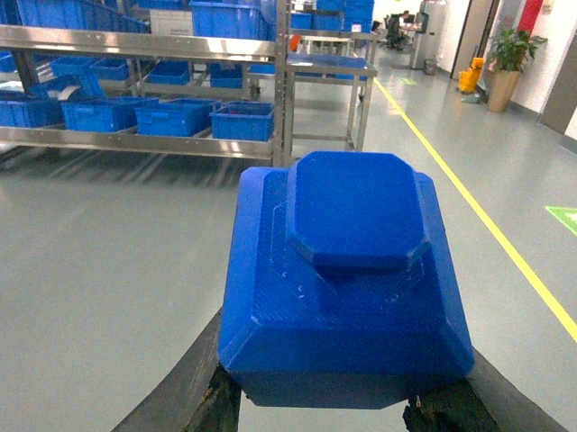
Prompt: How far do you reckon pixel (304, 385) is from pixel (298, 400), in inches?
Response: approx. 0.5 in

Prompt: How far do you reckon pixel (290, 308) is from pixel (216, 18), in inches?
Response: approx. 82.9 in

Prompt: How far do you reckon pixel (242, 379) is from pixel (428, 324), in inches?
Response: approx. 1.4 in

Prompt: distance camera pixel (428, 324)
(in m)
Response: approx. 0.063 m

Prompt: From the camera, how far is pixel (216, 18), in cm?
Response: approx. 183.4 cm

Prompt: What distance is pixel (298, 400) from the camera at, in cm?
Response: approx. 8.1 cm

